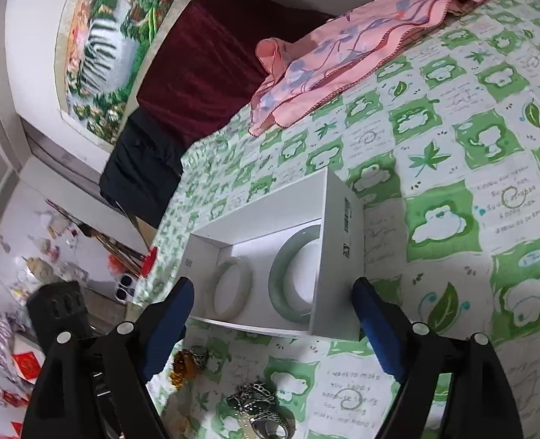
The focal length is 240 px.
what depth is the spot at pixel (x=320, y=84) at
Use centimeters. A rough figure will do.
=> 26 cm
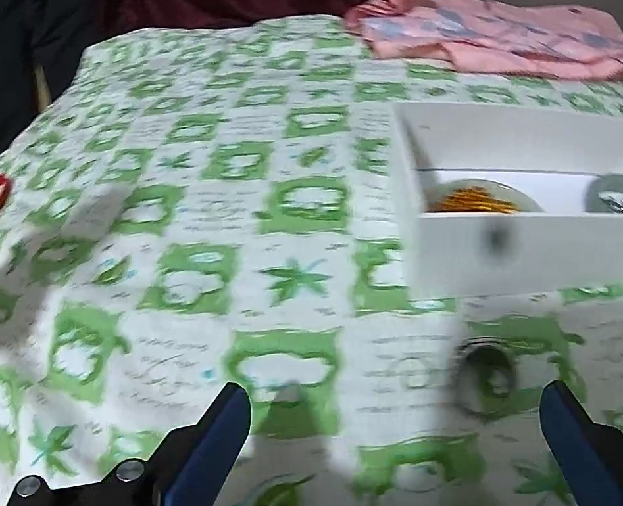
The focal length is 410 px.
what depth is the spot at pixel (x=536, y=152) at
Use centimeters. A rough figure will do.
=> 21 cm
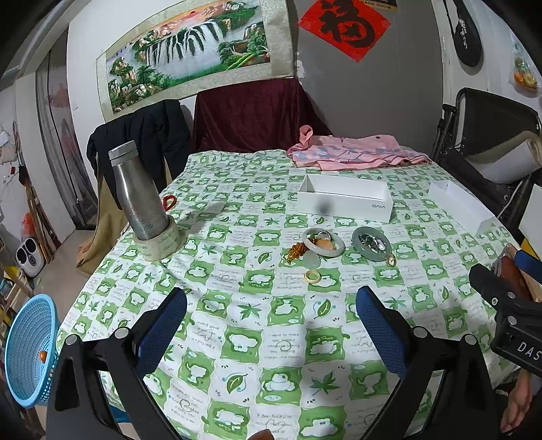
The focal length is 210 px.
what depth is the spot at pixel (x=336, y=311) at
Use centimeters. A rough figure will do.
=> 23 cm
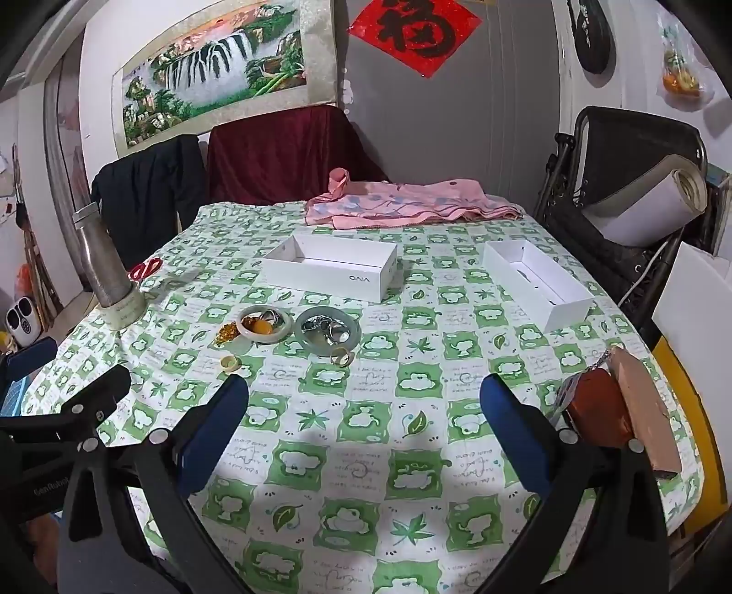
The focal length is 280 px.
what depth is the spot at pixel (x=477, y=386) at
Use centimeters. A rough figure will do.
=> 25 cm
